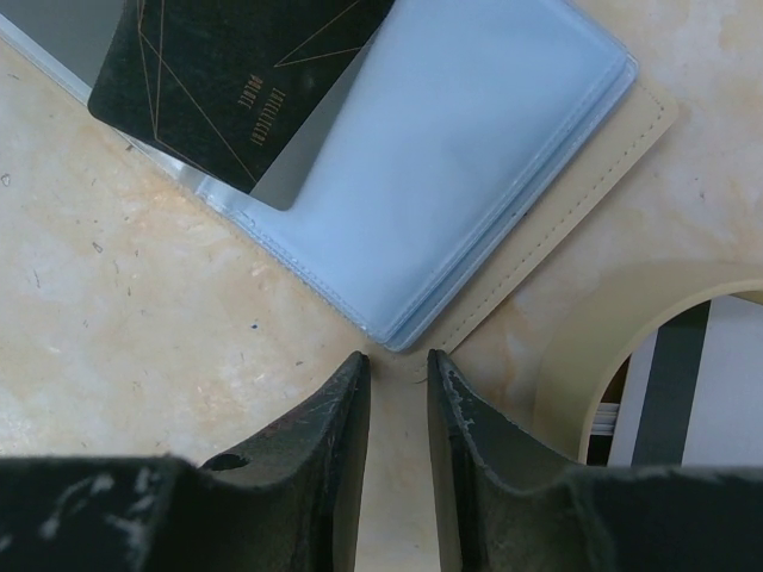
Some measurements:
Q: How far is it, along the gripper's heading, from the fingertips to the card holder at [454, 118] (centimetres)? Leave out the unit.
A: 3.7
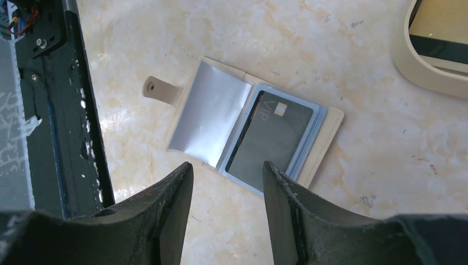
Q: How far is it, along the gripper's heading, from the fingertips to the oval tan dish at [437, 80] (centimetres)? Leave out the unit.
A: 5.2
